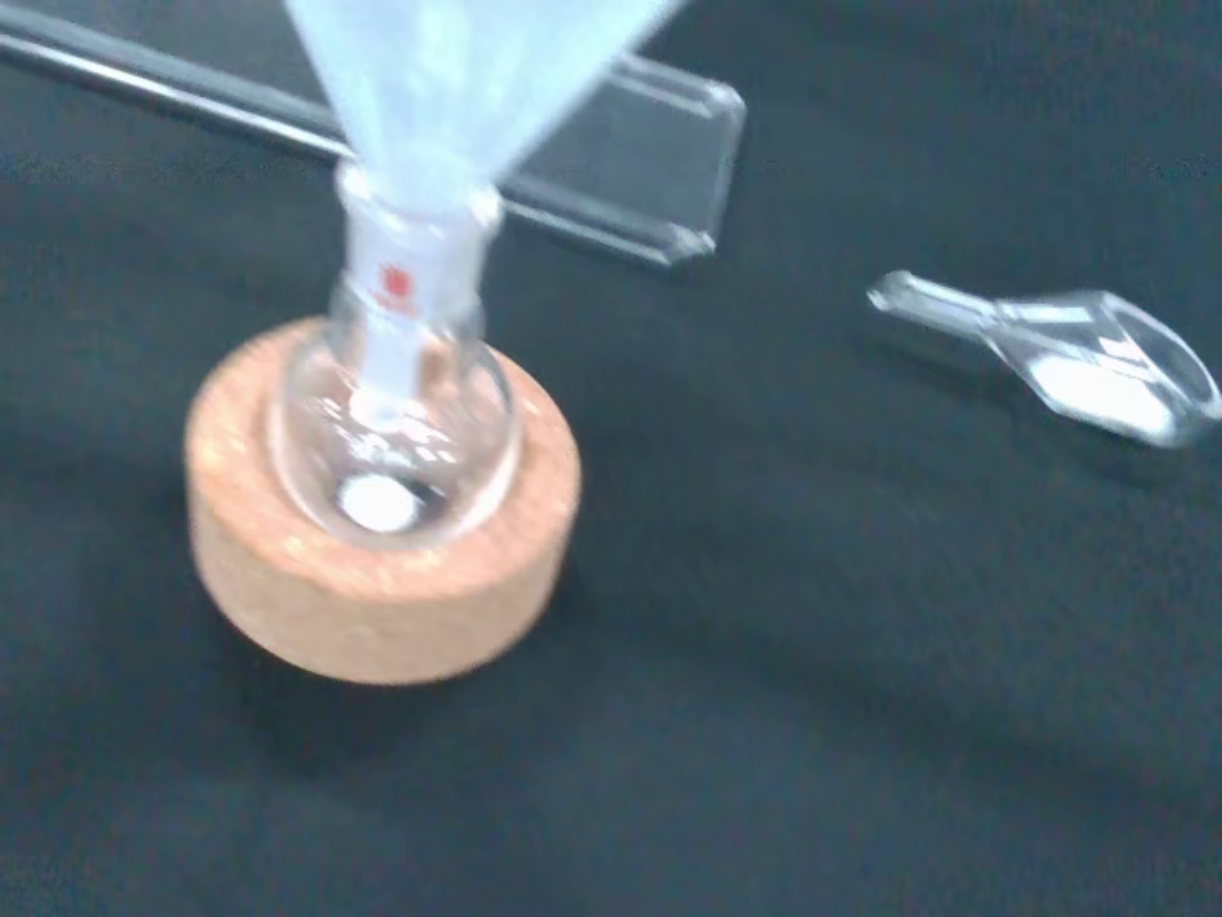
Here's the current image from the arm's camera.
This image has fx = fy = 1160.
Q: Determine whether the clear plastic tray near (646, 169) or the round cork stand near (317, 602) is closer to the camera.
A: The round cork stand.
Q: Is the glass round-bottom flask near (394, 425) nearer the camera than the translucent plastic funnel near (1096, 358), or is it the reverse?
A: The glass round-bottom flask.
